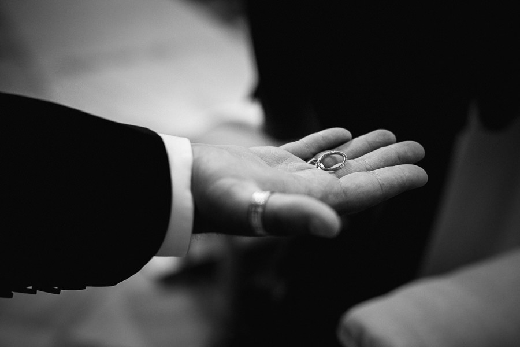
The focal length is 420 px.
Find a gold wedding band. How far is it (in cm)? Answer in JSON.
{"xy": [258, 211], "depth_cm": 23.5}
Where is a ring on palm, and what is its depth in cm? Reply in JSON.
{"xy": [326, 155], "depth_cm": 32.3}
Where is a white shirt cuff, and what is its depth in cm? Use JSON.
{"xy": [178, 197], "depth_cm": 26.7}
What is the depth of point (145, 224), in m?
0.269
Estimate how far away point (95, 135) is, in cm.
27.1
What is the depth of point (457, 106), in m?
0.364
